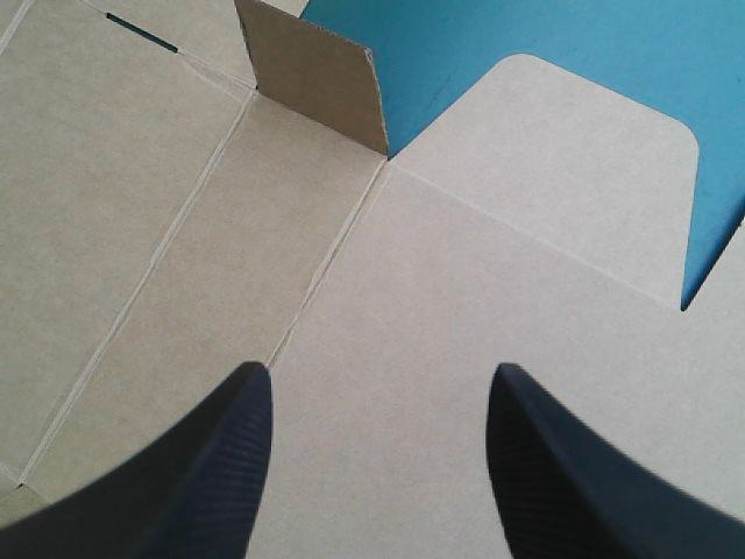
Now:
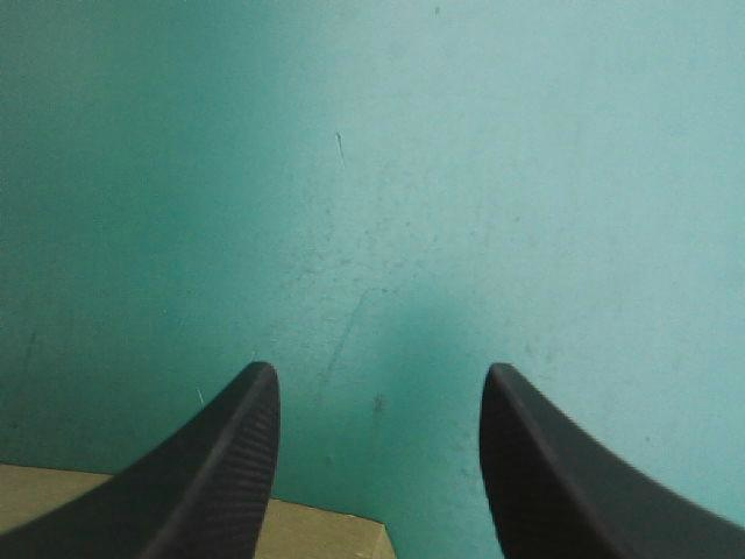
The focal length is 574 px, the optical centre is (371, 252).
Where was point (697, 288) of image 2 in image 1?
out of view
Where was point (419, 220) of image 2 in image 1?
out of view
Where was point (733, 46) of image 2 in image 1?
out of view
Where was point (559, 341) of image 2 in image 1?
out of view
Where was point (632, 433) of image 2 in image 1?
out of view
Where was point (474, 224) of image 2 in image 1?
out of view
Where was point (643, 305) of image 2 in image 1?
out of view
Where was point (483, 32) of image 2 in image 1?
out of view
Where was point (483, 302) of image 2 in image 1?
out of view
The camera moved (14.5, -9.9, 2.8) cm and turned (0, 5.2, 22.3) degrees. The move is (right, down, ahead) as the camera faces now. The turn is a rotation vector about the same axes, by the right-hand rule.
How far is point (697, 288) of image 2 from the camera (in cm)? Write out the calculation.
Match in image 1: out of view, so can't triangulate
Estimated depth ≈ 29.4 cm
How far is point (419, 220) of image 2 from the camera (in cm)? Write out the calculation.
Match in image 1: out of view, so can't triangulate
Estimated depth ≈ 30.9 cm
